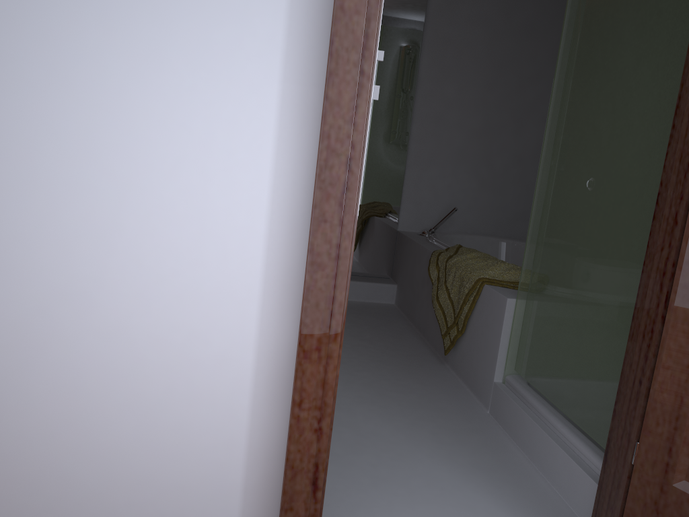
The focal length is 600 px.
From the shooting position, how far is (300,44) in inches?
42.9

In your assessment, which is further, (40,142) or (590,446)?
(590,446)

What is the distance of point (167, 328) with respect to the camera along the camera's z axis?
3.78ft

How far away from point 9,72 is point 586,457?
5.48ft

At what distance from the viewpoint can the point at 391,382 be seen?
247cm

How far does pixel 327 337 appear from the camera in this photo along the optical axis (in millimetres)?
1148

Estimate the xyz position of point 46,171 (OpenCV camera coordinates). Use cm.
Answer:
(-53, -15, 107)

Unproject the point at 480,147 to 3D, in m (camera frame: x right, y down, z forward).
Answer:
(0.88, -0.72, 3.89)

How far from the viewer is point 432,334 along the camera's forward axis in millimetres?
3020

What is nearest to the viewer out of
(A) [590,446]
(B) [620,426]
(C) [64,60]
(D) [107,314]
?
(C) [64,60]

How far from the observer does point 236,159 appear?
1113 mm

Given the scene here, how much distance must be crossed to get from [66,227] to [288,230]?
1.33 ft

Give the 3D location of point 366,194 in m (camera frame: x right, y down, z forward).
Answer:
(0.14, -0.41, 3.82)

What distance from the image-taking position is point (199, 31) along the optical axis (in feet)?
3.48

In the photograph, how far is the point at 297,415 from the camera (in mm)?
1169

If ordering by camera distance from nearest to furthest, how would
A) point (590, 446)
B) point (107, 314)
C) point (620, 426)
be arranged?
1. point (107, 314)
2. point (620, 426)
3. point (590, 446)

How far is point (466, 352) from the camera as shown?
2546mm

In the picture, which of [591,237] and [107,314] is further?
[591,237]

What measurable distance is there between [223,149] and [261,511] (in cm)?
75

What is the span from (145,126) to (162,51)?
0.14 meters

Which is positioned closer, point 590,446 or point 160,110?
point 160,110

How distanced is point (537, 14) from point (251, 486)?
140 inches

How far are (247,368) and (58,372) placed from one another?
0.36m
